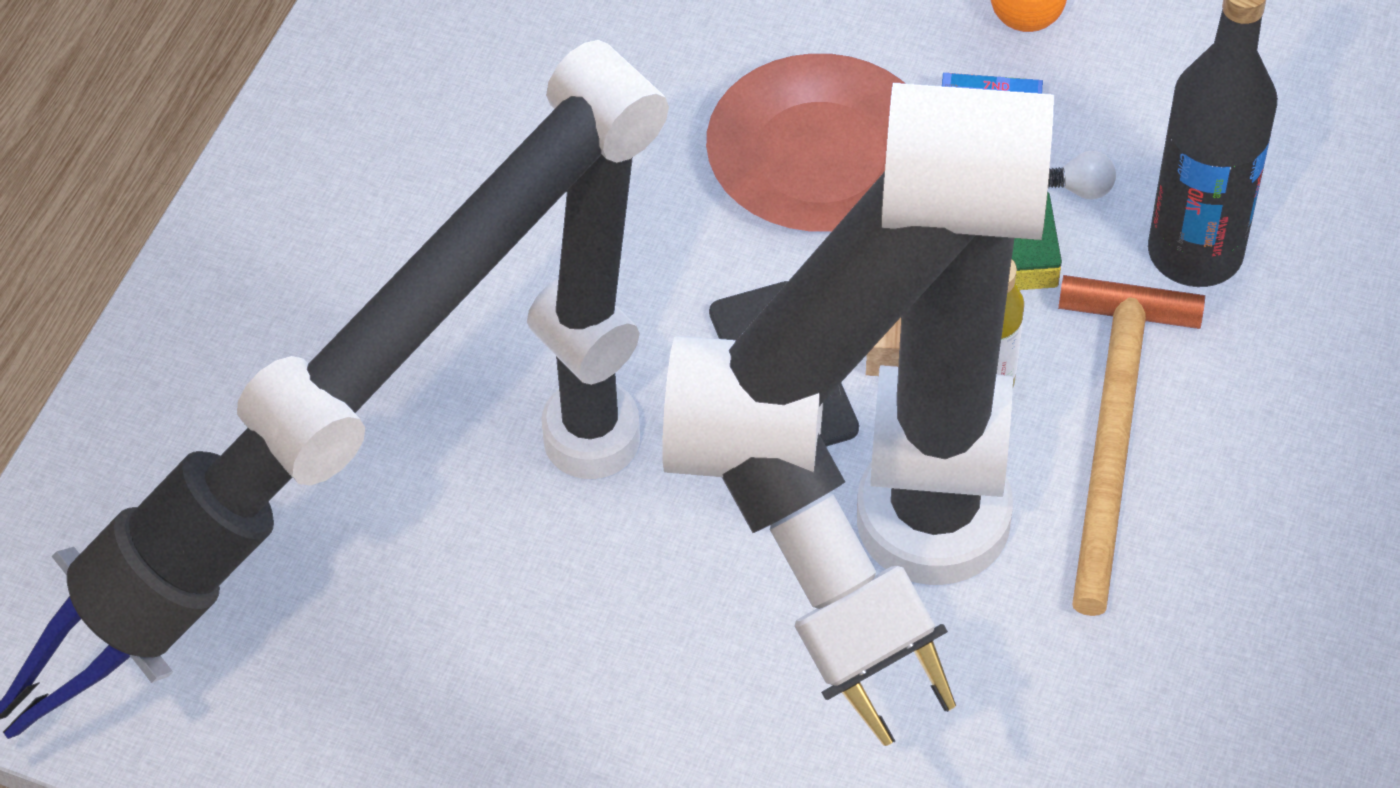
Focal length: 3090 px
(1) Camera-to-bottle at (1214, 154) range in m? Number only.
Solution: 2.28
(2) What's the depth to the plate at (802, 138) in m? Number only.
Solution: 2.50
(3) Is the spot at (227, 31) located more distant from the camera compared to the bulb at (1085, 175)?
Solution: yes
